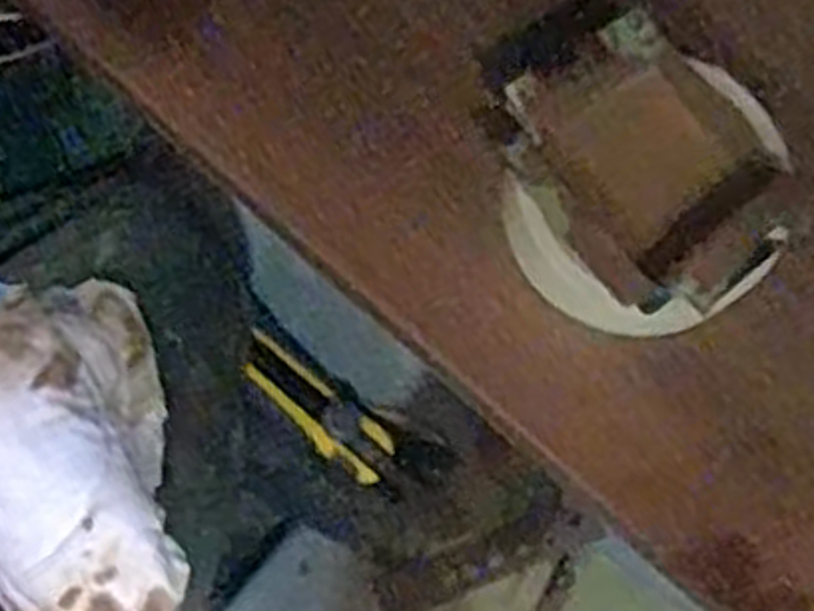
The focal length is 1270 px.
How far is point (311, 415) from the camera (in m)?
0.637
